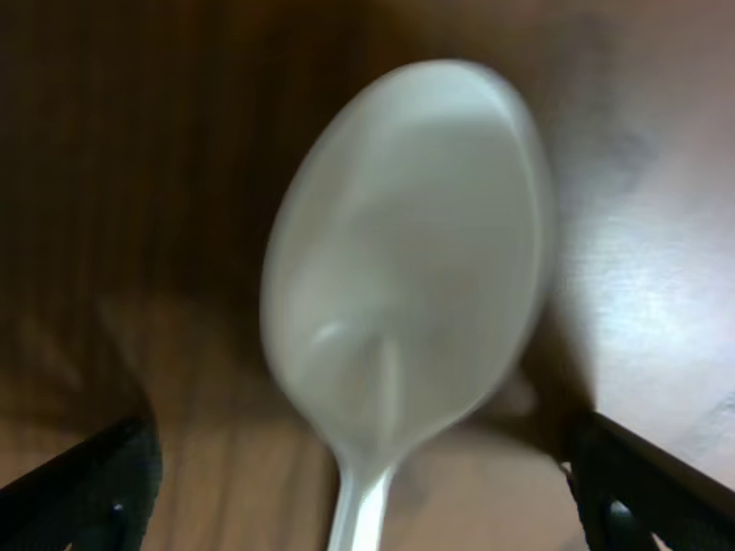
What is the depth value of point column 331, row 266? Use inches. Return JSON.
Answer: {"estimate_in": 2.9}
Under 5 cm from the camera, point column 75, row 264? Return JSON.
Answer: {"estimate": false}
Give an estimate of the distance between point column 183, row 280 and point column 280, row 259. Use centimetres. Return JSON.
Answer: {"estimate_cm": 1.7}
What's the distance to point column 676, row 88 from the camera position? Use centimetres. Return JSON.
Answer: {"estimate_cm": 6.7}
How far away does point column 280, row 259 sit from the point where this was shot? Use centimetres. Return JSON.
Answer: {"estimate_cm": 7.3}
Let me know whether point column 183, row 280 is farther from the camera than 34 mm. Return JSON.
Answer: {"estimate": true}
